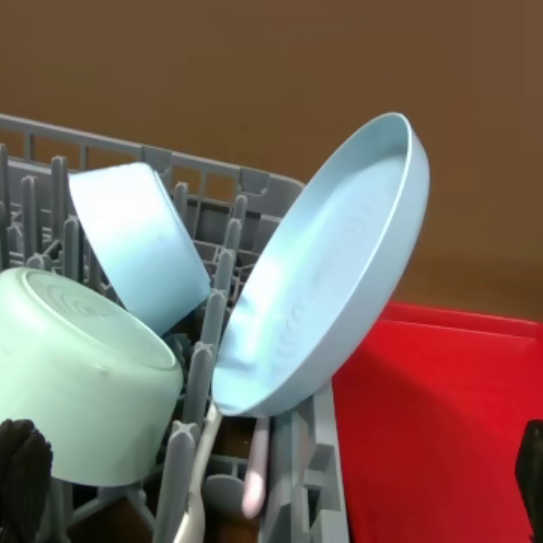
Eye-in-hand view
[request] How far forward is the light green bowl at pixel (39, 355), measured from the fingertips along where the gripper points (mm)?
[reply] Estimated 79 mm.
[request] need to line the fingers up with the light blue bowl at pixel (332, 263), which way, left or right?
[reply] Right, I think.
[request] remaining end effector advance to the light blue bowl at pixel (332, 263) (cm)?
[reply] Looks like 19.9 cm.
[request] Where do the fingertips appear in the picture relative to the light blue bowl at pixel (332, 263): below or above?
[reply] In the picture, the fingertips are below the light blue bowl at pixel (332, 263).
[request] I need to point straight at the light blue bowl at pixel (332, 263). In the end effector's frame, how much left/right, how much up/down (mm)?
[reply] Go 29 mm right and 54 mm down.
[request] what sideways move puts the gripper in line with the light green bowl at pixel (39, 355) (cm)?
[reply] 9.1 cm left, approximately.
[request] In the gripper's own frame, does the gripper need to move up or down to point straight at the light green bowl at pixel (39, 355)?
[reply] The gripper should go down.
